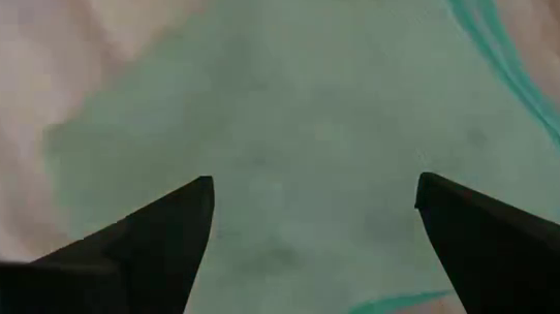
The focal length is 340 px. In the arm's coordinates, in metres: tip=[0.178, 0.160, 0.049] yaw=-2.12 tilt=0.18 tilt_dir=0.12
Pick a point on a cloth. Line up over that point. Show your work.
Cloth: pixel (303, 119)
Spot straight below the gripper: (318, 144)
Error right in the image ≈ -0.008 m
Error up in the image ≈ 0.013 m
Image right, in the arm's axes = (cos(yaw), sin(yaw)) = (cos(-2.12), sin(-2.12)) = (-0.522, -0.853)
Image up, in the arm's axes = (-sin(yaw), cos(yaw)) = (0.853, -0.522)
Move = error right × image right + error up × image up = -0.008 × (-0.522, -0.853) + 0.013 × (0.853, -0.522) = (0.015, 0.000) m
Target = tip + move = (0.178, 0.160) + (0.015, 0.000) = (0.193, 0.160) m
Length of the move = √(0.015² + 0.000²) = 0.015 m
Lined up to begin with (within 0.02 m)? 0.015 < 0.02, so yes
